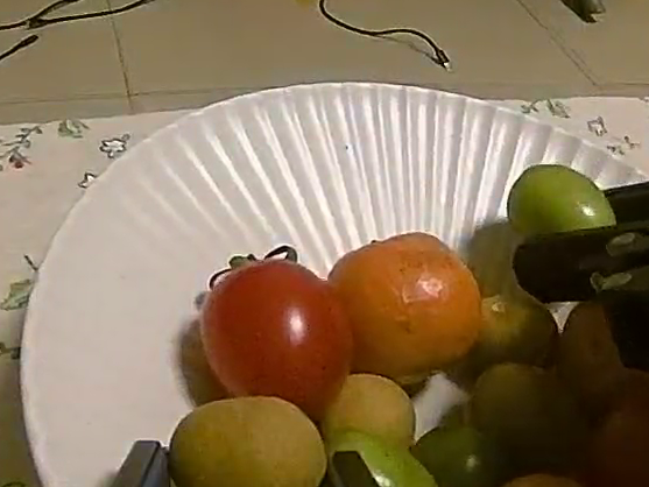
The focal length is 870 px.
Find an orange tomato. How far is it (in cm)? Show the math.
Pixel: (410, 294)
Endpoints: (391, 238), (429, 373)
Apparent size = √((429 − 391)² + (373 − 238)²) = 140 px
Real size ≈ 3.5 cm
Distance = focal length × real size ÷ apparent size = 870 × 3.5 ÷ 140 = 21.8 cm
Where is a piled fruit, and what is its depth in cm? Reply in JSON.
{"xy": [559, 440], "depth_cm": 19.5}
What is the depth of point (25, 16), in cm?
98.4
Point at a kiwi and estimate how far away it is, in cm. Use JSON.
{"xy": [242, 457], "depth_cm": 14.5}
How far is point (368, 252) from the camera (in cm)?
21.6
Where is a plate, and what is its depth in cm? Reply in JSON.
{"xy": [332, 168], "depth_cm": 25.7}
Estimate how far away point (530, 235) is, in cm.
22.9
